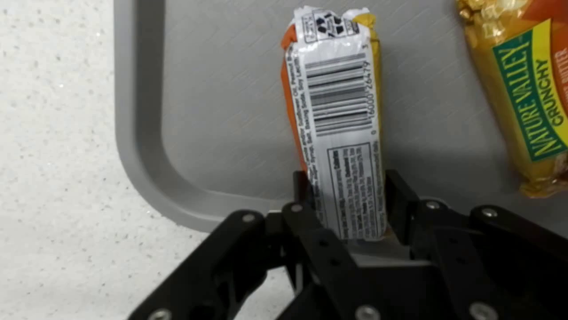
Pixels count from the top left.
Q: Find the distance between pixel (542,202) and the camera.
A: 20.1 cm.
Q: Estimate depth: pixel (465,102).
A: 18.5 cm.
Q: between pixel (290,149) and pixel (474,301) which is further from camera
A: Pixel (290,149).
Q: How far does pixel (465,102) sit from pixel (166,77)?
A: 17.1 cm.
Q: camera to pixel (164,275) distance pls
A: 22.8 cm.
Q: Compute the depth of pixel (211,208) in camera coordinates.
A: 19.9 cm.
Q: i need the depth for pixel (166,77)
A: 18.5 cm.
